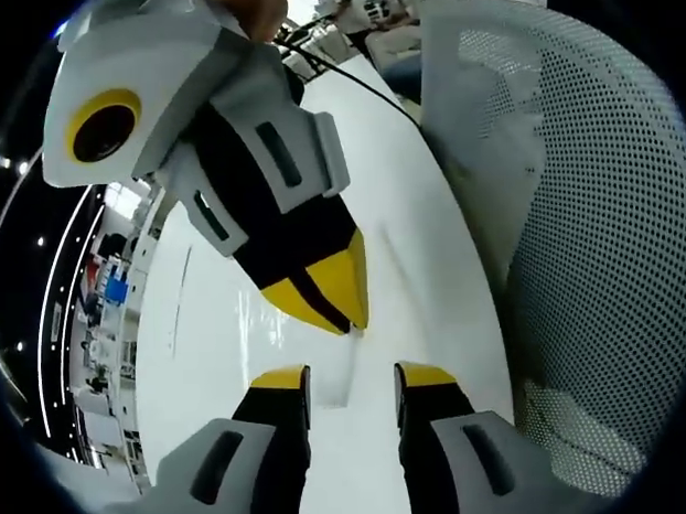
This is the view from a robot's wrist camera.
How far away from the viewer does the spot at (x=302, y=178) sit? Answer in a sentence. I'd say 8 cm.
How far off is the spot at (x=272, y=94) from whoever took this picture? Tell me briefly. Depth: 6 cm.
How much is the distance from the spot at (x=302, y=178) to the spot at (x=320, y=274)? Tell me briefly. Around 4 cm.
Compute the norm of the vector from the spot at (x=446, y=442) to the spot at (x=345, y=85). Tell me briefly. Somewhere around 58 cm.
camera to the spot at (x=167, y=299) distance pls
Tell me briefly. 53 cm.
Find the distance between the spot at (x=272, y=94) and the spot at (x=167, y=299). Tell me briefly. Close to 69 cm.
